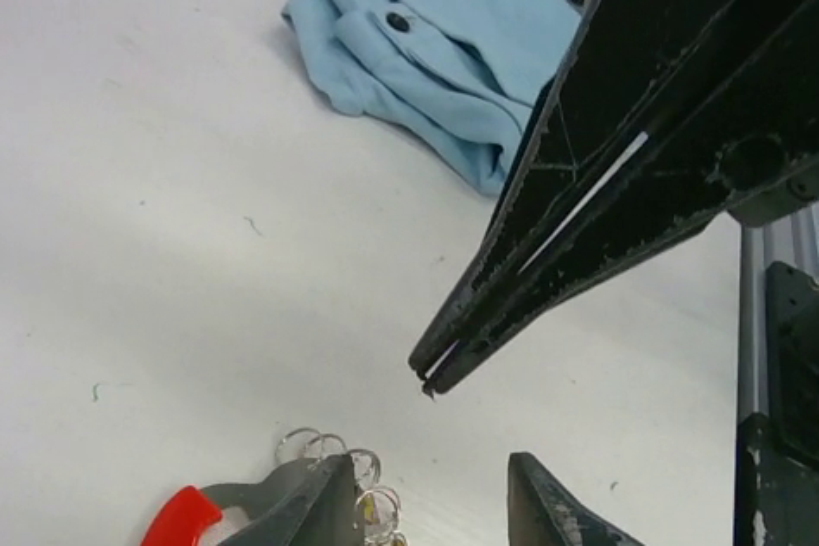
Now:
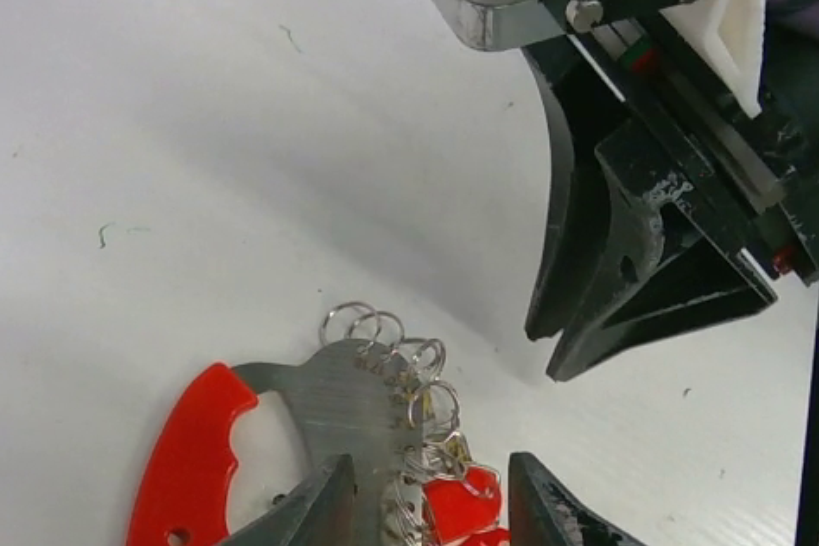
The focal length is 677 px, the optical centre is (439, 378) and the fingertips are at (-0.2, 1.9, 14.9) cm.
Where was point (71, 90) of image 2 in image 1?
[71, 283]
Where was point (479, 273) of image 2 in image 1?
[413, 398]
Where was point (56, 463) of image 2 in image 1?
out of view
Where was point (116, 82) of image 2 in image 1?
[108, 273]
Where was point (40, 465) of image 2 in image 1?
out of view
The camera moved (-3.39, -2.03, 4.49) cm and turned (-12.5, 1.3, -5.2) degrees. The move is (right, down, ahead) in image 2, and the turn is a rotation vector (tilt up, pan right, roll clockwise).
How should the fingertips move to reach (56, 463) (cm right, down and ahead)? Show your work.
Match in image 1: out of view, so can't triangulate
Depth ≈ 19.7 cm
Right of the camera ≈ -11.3 cm
Down from the camera ≈ 2.5 cm
Offset = (right, down, depth) - fingertips = (-11.3, 2.5, 19.7) - (-0.2, 1.9, 14.9) = (-11.1, 0.6, 4.8) cm
Between the fingers? no
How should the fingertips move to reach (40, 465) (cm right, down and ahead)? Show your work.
Match in image 1: out of view, so can't triangulate
Depth ≈ 19.5 cm
Right of the camera = (x - centre x) * depth / focal length = (40 - 439) * 19.5 / 677 = -11.5 cm
Down from the camera = (y - centre y) * depth / focal length = (465 - 378) * 19.5 / 677 = 2.5 cm
Offset = (right, down, depth) - fingertips = (-11.5, 2.5, 19.5) - (-0.2, 1.9, 14.9) = (-11.3, 0.6, 4.6) cm
Between the fingers? no
